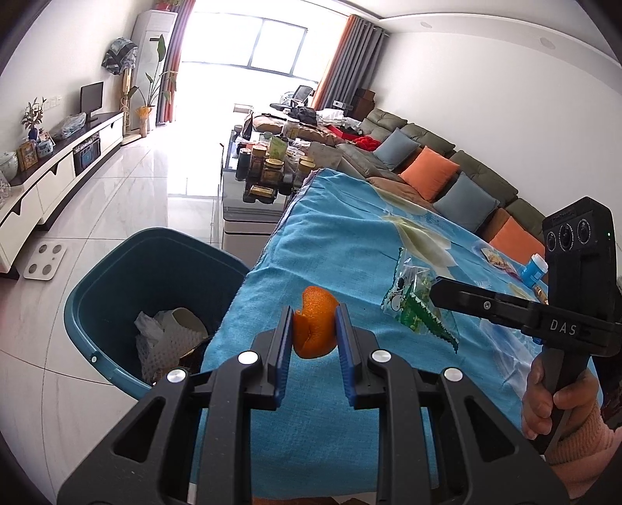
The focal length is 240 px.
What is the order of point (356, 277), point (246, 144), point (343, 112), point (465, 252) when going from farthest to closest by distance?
point (343, 112)
point (246, 144)
point (465, 252)
point (356, 277)

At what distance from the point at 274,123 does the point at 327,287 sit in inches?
85.05

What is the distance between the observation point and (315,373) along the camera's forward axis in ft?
0.461

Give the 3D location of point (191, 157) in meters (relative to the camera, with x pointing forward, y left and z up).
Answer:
(1.983, 1.189, 0.898)

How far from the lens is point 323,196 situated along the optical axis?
336mm

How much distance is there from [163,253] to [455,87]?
274.7cm

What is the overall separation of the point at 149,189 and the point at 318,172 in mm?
1597

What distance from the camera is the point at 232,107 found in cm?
371.3

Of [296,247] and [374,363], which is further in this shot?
[296,247]

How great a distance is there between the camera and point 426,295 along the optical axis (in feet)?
0.470

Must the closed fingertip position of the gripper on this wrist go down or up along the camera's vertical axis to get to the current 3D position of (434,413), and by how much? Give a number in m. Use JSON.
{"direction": "down", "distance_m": 0.020}

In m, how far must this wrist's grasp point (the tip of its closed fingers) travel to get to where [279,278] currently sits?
0.074

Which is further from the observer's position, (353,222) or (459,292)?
(353,222)

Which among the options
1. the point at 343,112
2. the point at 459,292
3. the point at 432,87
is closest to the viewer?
the point at 459,292

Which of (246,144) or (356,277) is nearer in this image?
(356,277)

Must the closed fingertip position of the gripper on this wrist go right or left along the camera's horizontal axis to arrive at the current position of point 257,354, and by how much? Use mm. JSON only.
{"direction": "left", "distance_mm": 20}

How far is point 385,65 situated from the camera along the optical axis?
2.618 metres

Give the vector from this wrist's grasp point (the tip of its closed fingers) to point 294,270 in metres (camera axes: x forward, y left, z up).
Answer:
(0.083, 0.017, 0.016)

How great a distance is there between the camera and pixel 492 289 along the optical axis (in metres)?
0.320

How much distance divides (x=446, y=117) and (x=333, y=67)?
1.840 m

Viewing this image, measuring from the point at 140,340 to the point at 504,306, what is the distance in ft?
1.328

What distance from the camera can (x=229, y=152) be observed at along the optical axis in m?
1.299

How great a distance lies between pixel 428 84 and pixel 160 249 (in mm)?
2986

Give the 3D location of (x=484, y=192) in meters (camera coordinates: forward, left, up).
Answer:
(1.294, -1.170, 0.387)

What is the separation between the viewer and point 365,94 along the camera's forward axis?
2799mm

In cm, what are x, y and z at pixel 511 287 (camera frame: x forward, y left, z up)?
(35.4, -39.8, -7.7)

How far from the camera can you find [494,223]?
4.093 feet
